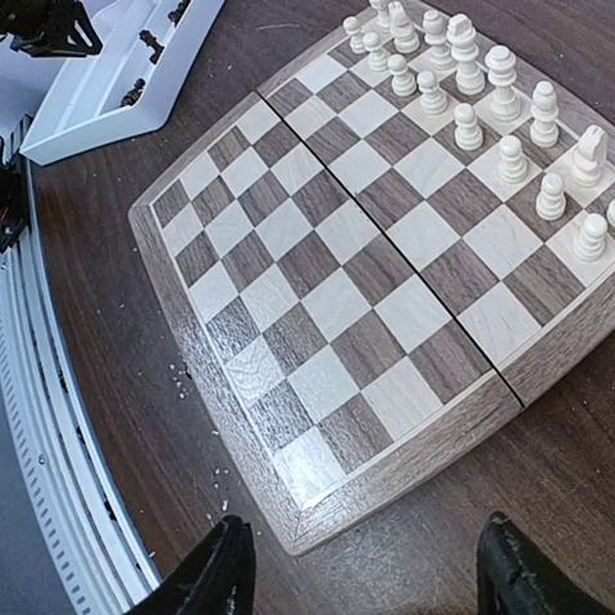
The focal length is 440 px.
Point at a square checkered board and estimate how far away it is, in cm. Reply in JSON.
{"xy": [328, 332], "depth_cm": 22.7}
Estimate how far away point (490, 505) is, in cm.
19.9
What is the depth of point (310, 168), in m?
0.260
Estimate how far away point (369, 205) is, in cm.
23.9
